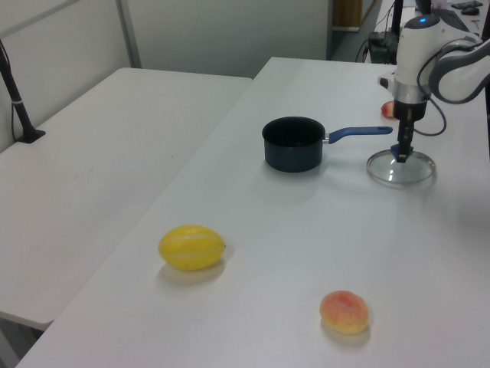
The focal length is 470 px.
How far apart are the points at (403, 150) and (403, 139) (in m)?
0.04
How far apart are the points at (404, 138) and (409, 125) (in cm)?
3.6
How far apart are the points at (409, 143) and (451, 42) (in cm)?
24.5
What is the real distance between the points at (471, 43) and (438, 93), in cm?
12.4
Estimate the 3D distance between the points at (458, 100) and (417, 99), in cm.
13.2
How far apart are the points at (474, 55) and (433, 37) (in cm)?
10.9
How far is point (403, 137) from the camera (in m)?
1.10
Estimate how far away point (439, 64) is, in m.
0.93
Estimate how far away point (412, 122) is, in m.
1.10
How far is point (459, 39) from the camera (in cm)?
96.0
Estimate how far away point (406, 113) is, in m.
1.09
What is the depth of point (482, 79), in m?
0.89
